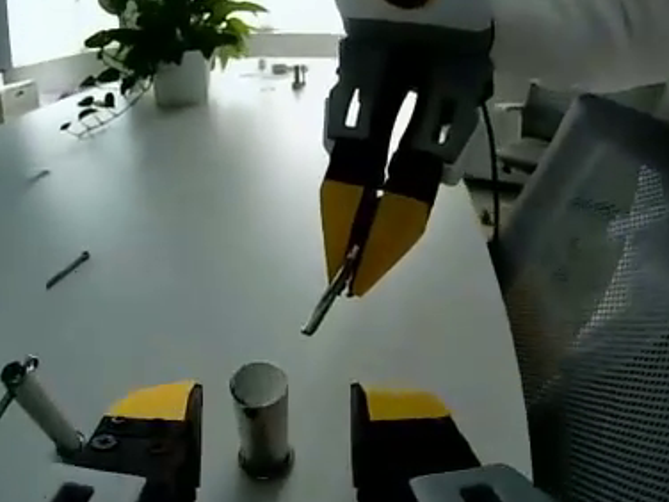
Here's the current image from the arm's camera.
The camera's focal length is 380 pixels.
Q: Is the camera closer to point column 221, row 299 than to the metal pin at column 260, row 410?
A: nope
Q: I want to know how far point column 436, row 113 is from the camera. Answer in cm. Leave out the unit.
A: 16.2
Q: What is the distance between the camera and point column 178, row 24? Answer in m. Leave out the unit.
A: 0.644
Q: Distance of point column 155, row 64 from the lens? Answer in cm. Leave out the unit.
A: 62.5
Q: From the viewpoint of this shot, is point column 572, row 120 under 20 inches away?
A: yep
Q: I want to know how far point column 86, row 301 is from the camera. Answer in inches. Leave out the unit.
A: 8.8
